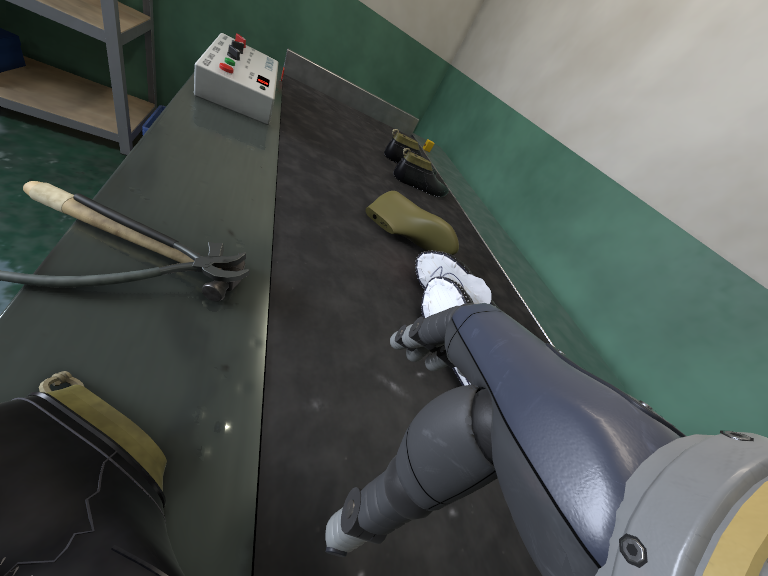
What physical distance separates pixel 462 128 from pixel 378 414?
5.400 feet

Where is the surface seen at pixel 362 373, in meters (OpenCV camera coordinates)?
(-0.029, 0.117, 0.387)

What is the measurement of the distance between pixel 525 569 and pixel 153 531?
0.373 meters

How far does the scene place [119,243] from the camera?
34.8 cm

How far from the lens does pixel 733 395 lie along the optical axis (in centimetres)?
60.7

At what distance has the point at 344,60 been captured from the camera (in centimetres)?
163.8

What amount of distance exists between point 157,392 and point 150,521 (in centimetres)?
12.7

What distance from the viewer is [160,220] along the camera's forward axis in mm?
397

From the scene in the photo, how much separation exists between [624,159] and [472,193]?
1.688 ft

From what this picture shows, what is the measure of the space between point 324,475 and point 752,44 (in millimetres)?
1257

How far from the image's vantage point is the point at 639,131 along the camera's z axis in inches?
32.86

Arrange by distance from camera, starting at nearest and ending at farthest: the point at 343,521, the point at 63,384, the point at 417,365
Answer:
the point at 343,521 → the point at 63,384 → the point at 417,365

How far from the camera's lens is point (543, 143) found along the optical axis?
1.104m

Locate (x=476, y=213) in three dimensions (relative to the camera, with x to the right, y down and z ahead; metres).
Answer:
(0.353, -0.285, 1.081)

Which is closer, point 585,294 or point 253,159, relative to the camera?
point 253,159

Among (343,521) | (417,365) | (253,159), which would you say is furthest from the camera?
(253,159)

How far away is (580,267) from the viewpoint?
36.03 inches

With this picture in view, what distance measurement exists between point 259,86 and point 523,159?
1005mm

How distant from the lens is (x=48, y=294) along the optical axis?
280 mm

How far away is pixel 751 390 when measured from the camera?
588mm

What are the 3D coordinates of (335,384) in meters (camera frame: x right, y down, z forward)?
(-0.061, 0.122, 0.358)

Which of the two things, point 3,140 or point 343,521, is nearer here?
point 343,521

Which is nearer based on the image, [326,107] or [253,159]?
[253,159]
